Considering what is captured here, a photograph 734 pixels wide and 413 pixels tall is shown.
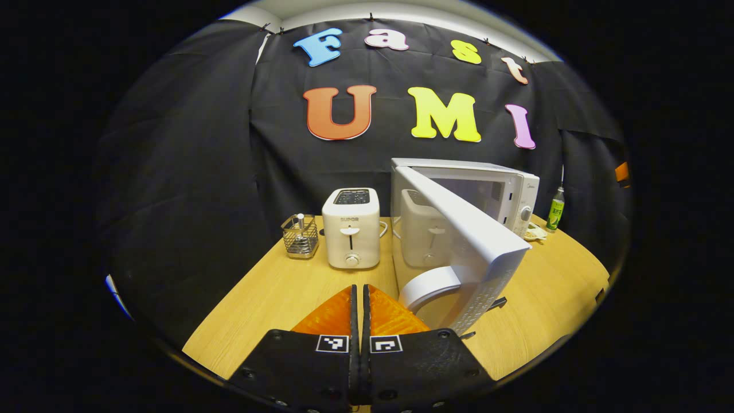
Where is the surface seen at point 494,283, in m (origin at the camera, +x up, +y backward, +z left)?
(-0.047, -0.077, -0.073)

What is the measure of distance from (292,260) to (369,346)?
40.5 cm

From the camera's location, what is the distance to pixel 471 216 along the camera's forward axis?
112mm

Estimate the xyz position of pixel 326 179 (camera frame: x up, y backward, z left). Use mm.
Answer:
(137, -705, 154)

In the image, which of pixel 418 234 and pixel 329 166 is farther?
pixel 329 166

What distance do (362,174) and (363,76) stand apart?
1.665 ft

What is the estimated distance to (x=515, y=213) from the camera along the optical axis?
1.189 ft

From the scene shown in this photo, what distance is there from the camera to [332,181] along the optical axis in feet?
2.331

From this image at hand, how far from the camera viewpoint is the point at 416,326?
7.7cm

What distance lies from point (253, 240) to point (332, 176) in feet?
1.496

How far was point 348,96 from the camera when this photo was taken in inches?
24.29

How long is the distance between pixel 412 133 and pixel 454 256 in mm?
708

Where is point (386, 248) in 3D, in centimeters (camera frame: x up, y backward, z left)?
(-11.5, -46.6, -5.4)

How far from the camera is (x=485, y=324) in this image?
199 mm

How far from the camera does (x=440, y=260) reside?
0.133 meters

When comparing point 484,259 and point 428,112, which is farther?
point 428,112

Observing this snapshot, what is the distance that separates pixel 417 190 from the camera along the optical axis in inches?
7.71

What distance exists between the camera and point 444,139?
2.249 ft

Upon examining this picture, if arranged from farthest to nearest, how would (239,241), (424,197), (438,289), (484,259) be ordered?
1. (239,241)
2. (424,197)
3. (438,289)
4. (484,259)

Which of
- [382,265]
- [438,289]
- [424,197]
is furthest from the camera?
[382,265]

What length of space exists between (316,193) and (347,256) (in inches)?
16.88

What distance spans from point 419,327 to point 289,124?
0.798 m

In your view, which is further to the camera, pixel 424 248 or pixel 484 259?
pixel 424 248
